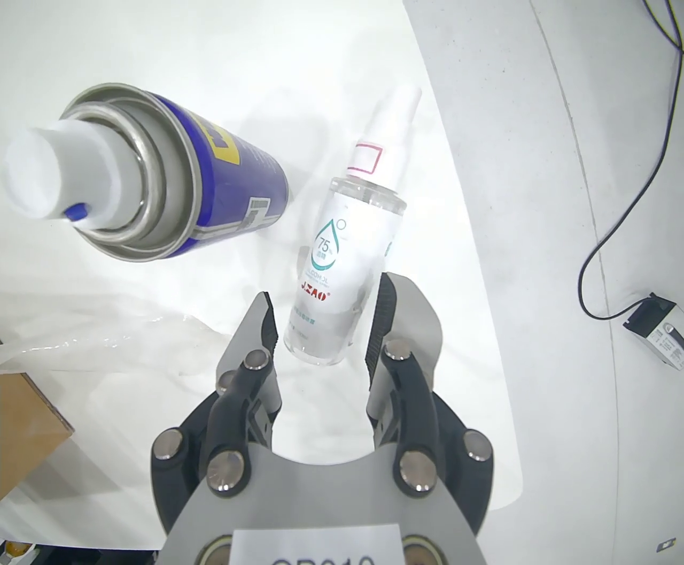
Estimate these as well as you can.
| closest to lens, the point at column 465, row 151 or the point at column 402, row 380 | the point at column 402, row 380 |
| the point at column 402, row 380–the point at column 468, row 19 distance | 32.9 inches |
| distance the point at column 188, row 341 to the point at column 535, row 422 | 43.2 inches |
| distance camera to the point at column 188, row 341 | 7.6 inches |
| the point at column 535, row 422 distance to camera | 32.3 inches |
